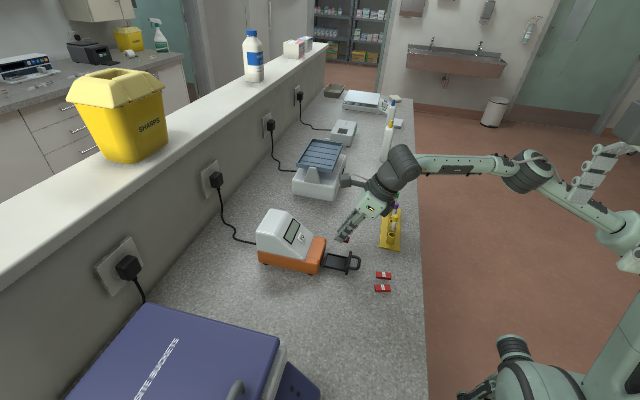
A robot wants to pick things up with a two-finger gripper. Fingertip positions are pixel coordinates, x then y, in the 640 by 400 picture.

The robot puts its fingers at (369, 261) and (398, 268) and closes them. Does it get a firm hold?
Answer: No

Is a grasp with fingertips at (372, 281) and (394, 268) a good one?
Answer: No

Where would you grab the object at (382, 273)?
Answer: [[369, 273], [397, 277]]

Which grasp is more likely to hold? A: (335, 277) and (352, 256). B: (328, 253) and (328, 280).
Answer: A

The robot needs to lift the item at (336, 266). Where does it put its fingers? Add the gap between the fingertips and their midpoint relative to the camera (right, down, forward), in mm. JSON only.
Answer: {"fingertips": [[339, 278], [341, 253]], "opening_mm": 83, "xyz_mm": [53, 169, 758]}

